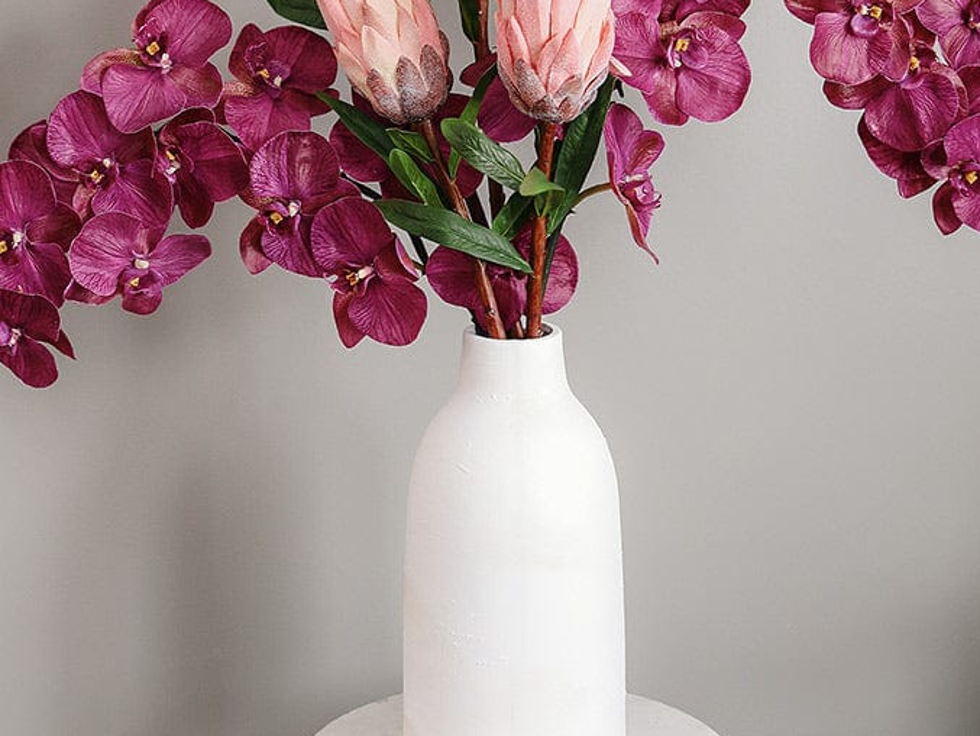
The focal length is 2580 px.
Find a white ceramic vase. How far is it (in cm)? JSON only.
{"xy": [511, 591], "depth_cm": 170.9}
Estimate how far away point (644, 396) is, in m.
2.045
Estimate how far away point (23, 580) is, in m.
1.972
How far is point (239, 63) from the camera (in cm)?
174.3
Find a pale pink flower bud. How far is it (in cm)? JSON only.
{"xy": [553, 18], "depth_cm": 158.4}
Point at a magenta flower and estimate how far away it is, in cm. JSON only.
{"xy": [633, 170], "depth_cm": 174.9}
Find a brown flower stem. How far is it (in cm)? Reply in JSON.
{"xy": [466, 215], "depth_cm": 170.9}
